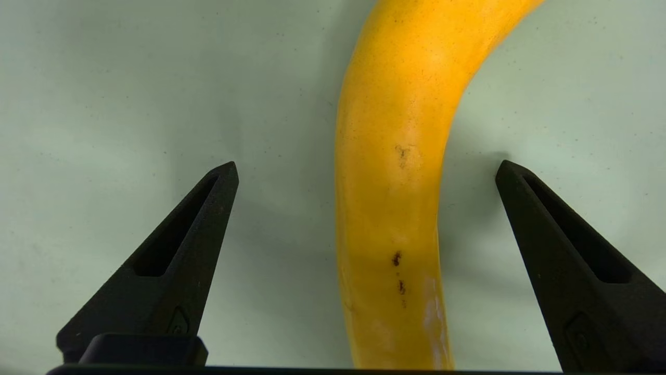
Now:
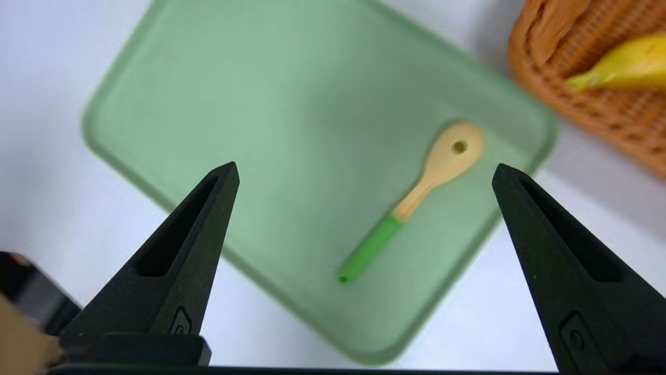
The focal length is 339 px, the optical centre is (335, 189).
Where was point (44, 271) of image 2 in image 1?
out of view
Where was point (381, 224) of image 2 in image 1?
out of view
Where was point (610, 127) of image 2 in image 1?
out of view
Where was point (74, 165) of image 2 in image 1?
out of view
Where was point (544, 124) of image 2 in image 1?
out of view
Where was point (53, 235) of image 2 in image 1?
out of view
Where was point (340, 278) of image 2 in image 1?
out of view
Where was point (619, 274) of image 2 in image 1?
on the gripper
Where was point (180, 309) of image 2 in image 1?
on the gripper
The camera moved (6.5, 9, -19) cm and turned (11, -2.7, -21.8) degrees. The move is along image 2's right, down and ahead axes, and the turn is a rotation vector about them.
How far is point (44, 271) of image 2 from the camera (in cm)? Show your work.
Same point in image 1: out of view, so can't triangulate
Estimated depth ≈ 35.1 cm
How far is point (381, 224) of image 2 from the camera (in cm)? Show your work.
Same point in image 1: out of view, so can't triangulate
Estimated depth ≈ 29.0 cm
